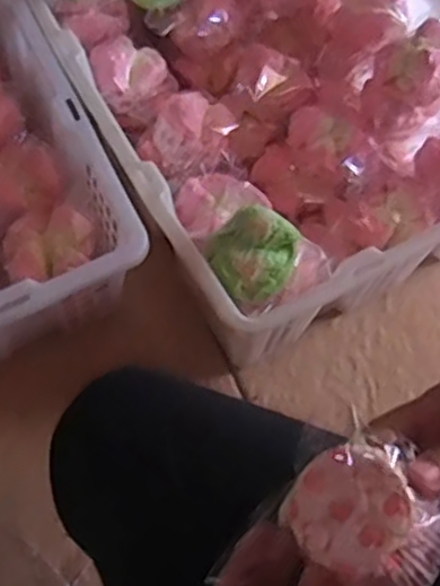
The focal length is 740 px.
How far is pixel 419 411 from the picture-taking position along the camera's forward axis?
418mm

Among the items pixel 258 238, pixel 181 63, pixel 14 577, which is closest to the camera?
pixel 258 238

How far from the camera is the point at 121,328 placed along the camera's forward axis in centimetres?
68.9

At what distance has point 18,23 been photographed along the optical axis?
0.682 meters

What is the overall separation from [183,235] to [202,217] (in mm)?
66

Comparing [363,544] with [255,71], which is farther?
[255,71]

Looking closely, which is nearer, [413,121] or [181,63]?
[413,121]

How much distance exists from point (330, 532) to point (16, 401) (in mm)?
414

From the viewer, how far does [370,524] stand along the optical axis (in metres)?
0.348

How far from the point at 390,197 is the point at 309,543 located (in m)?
0.393

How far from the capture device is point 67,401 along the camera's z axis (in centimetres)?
69.0

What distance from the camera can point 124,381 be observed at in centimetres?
52.0

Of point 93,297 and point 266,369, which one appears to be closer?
point 93,297

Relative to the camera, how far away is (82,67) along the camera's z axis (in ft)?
2.115

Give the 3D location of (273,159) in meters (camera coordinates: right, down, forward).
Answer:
(0.053, -0.134, 0.737)

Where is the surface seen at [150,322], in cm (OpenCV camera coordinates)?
(-6.5, 2.6, 69.3)

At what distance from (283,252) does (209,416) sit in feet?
0.452

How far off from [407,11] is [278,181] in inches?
7.96

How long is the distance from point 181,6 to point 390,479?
546 millimetres

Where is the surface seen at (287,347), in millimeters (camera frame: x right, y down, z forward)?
(63, 50, 714)

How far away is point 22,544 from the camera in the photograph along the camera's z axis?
642mm

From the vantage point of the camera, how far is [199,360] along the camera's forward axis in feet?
2.294

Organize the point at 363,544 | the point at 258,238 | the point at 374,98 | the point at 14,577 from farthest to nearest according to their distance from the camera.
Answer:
the point at 374,98, the point at 14,577, the point at 258,238, the point at 363,544
